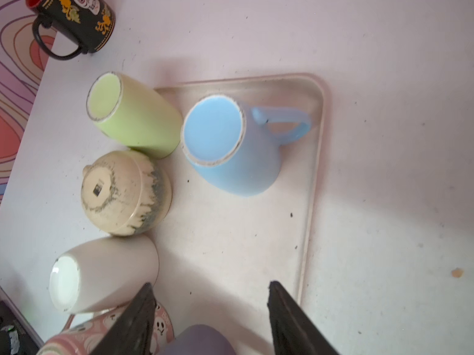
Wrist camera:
> does the gripper need to shift right to line up with the blue mug at <230, 144>
(Y/N)
Y
> Tell me whether the blue mug at <230, 144> is above or below the gripper axis in the wrist view, and how far.
Up: 3.8 cm
> Given the gripper's current pointing direction, how far ahead of the fingertips is the blue mug at <230, 144>?
Roughly 8.5 cm
> How far ahead of the fingertips is the white mug at <101, 272>, measured along the gripper's pointing direction?
Roughly 8.9 cm
> Which way, and how far, should the hand shift sideways to be centered on the white mug at <101, 272>?
Left: 10.8 cm
